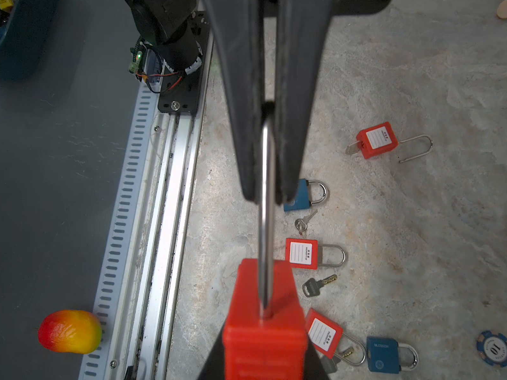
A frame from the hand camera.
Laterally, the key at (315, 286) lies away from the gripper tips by 0.088 m to the right.
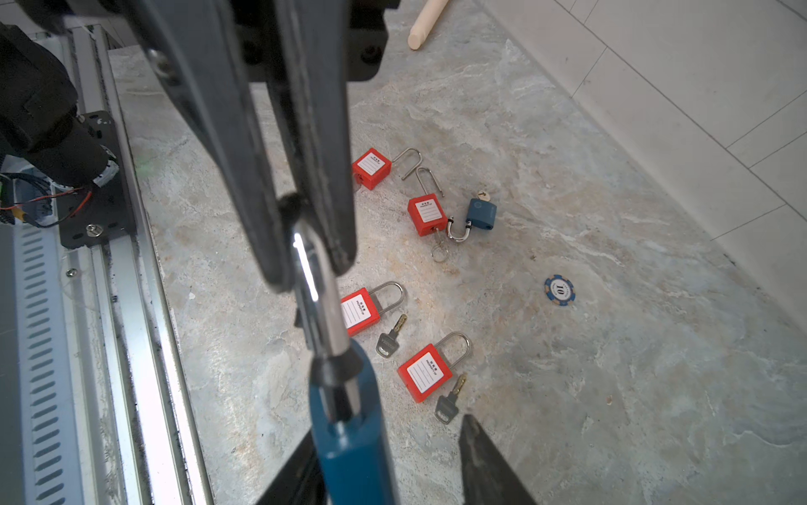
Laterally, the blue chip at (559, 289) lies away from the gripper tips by 0.227 m to the right.
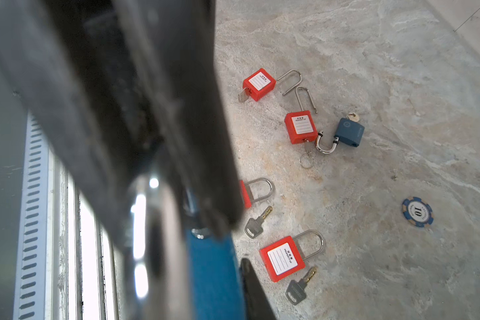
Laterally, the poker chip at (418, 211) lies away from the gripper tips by 0.302 m to the right.
